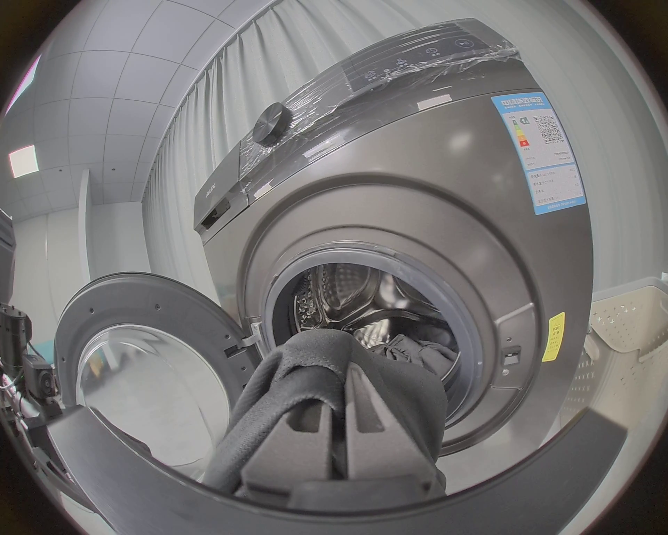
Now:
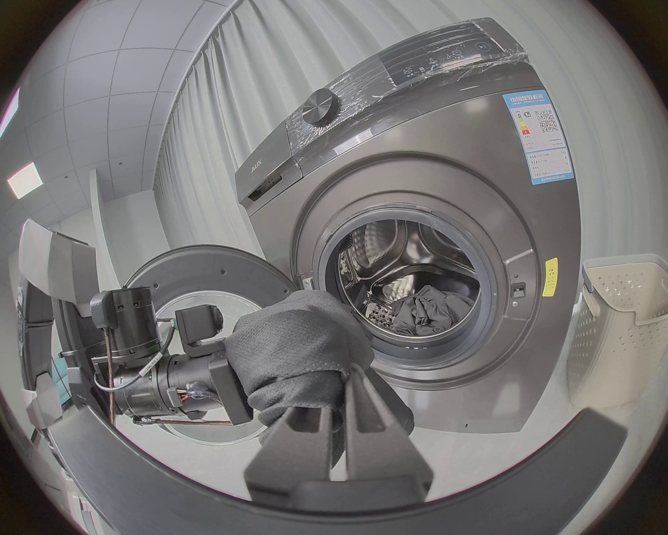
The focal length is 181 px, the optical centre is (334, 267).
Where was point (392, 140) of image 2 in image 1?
[347, 160]
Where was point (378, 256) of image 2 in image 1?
[349, 297]
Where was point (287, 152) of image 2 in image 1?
[237, 175]
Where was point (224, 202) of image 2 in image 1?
hidden
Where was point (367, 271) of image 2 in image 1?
[337, 313]
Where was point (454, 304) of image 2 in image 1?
[431, 358]
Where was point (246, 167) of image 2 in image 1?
[203, 192]
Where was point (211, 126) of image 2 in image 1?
[200, 146]
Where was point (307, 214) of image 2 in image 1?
[253, 249]
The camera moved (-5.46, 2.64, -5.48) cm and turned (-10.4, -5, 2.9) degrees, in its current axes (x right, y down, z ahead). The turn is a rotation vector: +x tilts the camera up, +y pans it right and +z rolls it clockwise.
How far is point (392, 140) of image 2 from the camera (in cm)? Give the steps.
Match in image 1: (347, 160)
Lens distortion: too large to triangulate
Estimated depth ≈ 19.5 cm
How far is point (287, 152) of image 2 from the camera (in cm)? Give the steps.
Match in image 1: (237, 175)
Lens distortion: too large to triangulate
Estimated depth ≈ 27.4 cm
